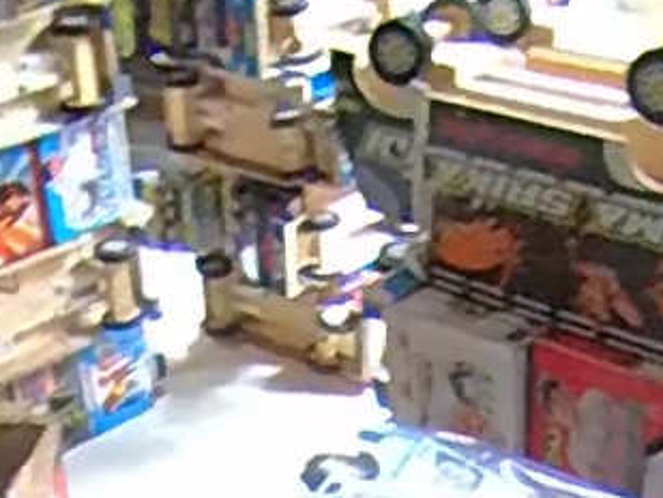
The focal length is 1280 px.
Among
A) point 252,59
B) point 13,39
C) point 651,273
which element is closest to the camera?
point 651,273

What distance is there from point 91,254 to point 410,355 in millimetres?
455

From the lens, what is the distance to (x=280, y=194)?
60.66 inches

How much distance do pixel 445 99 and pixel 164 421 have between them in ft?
2.117

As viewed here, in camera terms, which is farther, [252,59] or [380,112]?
[252,59]

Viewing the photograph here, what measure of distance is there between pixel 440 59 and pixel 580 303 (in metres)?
0.257

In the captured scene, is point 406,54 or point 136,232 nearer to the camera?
point 406,54

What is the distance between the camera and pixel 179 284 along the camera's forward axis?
5.830ft

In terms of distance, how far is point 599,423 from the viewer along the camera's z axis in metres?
1.047

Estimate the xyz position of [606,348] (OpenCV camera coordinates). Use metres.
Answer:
(0.221, 0.080, 1.034)

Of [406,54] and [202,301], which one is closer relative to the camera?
[406,54]

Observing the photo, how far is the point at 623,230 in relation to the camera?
99.0cm

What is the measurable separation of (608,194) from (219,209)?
0.726m

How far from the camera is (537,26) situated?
48.59 inches

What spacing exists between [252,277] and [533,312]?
2.079 feet

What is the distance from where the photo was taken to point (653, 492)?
1024 millimetres

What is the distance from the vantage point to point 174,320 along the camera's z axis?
174.7 cm

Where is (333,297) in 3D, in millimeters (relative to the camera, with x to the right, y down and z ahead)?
(3, 60, 1604)

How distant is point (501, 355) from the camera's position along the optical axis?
3.532 ft

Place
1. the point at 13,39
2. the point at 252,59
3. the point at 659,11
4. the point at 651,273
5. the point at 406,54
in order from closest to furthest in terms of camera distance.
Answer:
the point at 651,273, the point at 406,54, the point at 13,39, the point at 252,59, the point at 659,11

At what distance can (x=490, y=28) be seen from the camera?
121.6 cm

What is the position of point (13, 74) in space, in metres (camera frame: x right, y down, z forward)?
(-0.327, -0.180, 1.312)
